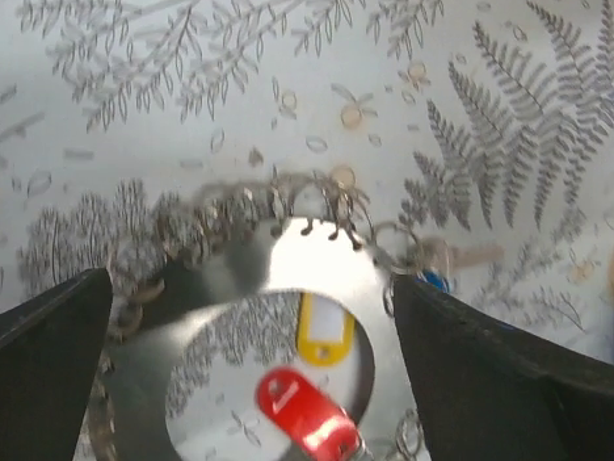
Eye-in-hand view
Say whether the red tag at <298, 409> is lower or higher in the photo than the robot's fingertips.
Lower.
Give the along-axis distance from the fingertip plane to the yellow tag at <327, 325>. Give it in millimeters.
22
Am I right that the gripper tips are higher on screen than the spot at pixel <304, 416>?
Yes.
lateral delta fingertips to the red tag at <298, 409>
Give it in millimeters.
19 to the right
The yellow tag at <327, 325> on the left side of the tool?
No.
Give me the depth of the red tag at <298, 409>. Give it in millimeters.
209
